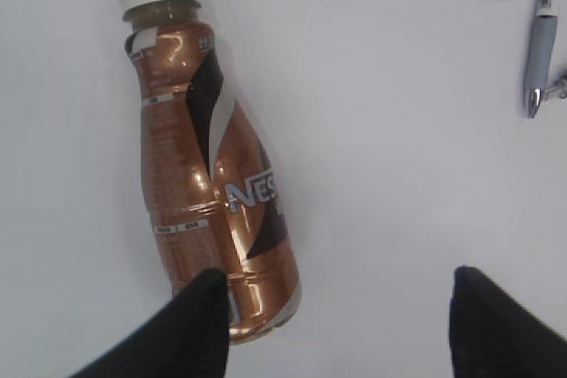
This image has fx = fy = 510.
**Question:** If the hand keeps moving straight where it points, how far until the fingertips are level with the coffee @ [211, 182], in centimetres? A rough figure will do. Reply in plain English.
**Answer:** The approach-axis offset between the TCP and the coffee @ [211, 182] is 9 cm.

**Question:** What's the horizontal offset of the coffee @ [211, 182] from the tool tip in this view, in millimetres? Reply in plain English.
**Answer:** Measured sideways from the fingers, the position of the coffee @ [211, 182] is 52 mm left.

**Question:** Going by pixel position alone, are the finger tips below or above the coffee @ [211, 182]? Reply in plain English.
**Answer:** In the frame, the finger tips are below the coffee @ [211, 182].

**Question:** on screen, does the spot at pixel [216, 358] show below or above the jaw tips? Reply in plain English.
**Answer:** The spot at pixel [216, 358] appears below the jaw tips in the image.

